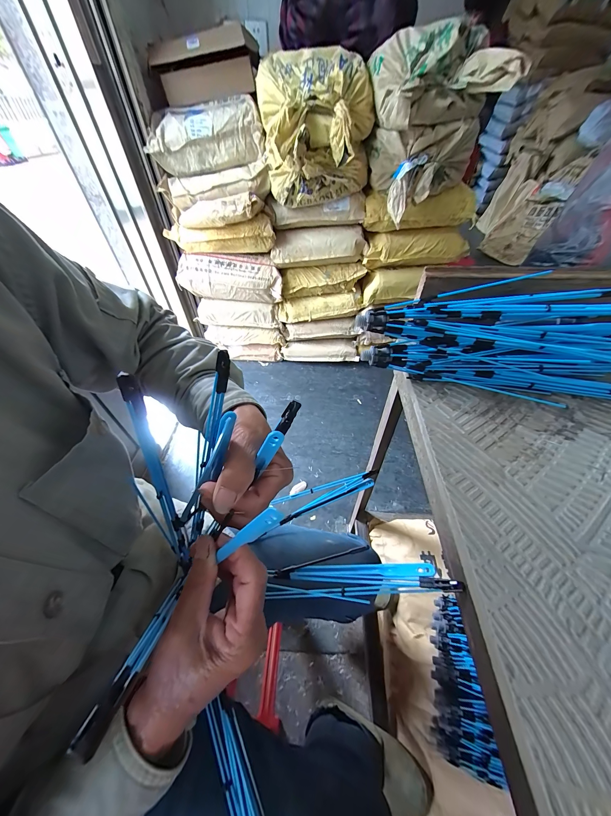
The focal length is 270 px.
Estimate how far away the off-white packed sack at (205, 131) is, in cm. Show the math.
Edges: (145, 150), (262, 126)
Real size: about 42.5 cm
Size in pixels = sqrt((262 - 145)^2 + (150 - 126)^2) = 119 px
Distance from the camera = focal length * real size / size in pixels = 270 * 42.5 / 119 = 96.4 cm
